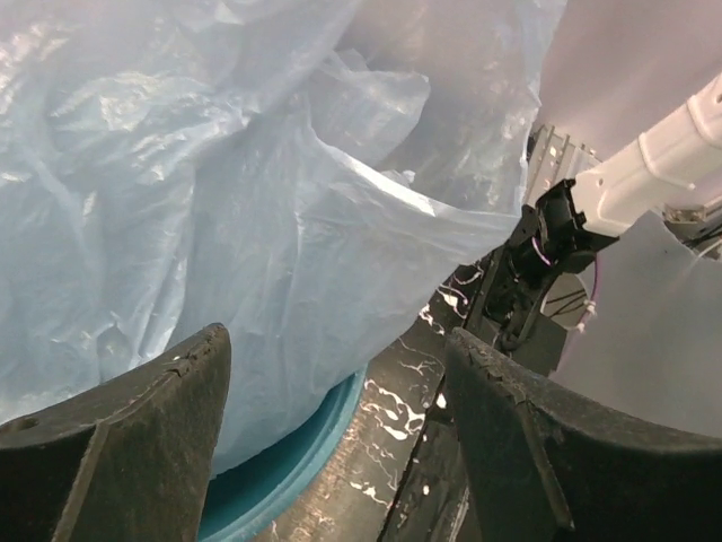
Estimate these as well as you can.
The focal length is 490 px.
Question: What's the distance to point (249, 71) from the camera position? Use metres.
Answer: 0.172 m

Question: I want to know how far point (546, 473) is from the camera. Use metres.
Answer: 0.075 m

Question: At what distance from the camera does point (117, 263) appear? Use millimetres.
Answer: 183 mm

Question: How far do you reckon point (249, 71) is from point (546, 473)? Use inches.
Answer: 6.2 in

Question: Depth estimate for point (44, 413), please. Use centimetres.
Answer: 7.9 cm

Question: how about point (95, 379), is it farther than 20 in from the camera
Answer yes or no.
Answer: no

